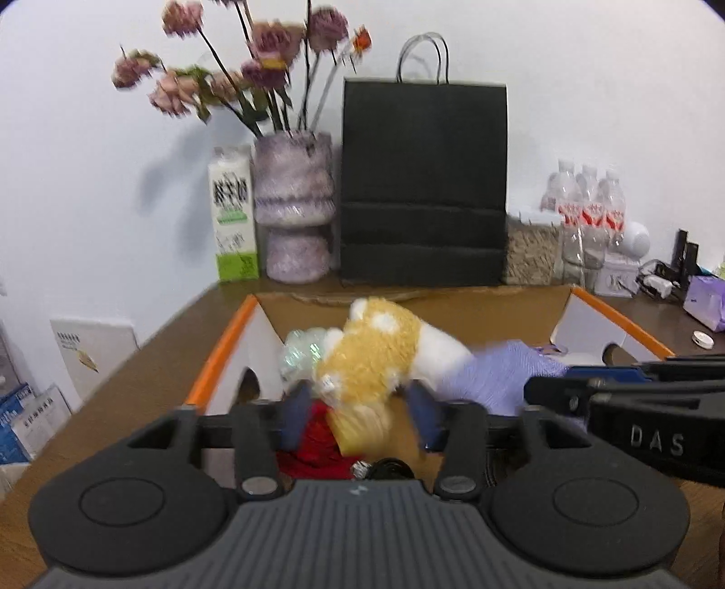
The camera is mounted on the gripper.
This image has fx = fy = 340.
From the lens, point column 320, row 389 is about 0.212 meters away.
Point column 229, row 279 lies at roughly 0.569 meters from the camera.
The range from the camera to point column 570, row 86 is 0.472 meters.
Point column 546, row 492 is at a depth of 0.051 meters.
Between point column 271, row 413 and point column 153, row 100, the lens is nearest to point column 271, row 413.
